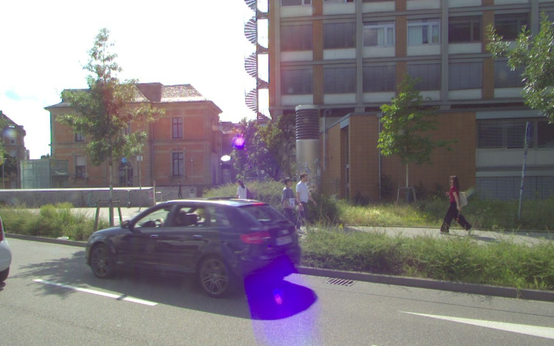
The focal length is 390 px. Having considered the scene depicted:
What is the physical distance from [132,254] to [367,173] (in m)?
16.8

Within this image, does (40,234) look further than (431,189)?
No

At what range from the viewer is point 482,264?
6.53 m

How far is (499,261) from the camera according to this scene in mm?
6456

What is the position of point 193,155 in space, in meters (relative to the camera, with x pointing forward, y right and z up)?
(46.23, -9.97, 2.00)

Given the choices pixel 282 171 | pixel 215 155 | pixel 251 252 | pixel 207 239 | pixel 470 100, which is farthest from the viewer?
pixel 215 155

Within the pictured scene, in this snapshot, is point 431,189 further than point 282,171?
No

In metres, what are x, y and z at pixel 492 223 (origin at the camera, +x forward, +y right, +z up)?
(12.26, 6.49, -1.46)

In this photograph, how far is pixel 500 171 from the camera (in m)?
21.1

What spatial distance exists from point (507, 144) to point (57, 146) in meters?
46.9

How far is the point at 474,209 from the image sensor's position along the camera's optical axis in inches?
555

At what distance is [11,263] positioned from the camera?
626 centimetres

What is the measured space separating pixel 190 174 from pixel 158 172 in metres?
4.02

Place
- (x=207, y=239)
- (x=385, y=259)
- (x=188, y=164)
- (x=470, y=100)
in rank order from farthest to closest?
(x=188, y=164)
(x=470, y=100)
(x=385, y=259)
(x=207, y=239)

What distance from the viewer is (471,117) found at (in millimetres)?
21105

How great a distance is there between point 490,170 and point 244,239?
63.7 feet

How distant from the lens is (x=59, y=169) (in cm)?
3888

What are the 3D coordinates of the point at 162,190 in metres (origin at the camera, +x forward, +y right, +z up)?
(38.63, -11.43, -1.65)

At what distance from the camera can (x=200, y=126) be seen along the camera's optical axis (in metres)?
46.3

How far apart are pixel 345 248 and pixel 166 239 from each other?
3.49m

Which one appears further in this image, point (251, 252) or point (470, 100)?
point (470, 100)

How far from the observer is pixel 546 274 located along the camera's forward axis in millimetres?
6228

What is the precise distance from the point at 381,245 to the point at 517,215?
7.39m
